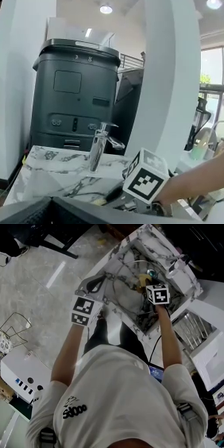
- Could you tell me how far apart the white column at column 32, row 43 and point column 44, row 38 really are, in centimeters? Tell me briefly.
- About 72.6 centimetres, straight-line.
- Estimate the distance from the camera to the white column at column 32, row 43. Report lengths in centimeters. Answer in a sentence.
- The white column at column 32, row 43 sits about 90.4 centimetres away.
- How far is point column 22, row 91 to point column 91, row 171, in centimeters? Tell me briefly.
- Close to 78.6 centimetres.
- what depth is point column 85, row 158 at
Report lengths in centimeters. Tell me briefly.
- Looks like 42.0 centimetres.
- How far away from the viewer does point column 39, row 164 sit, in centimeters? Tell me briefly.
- Close to 31.7 centimetres.
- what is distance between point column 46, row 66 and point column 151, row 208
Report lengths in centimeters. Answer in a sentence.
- The distance is about 78.7 centimetres.
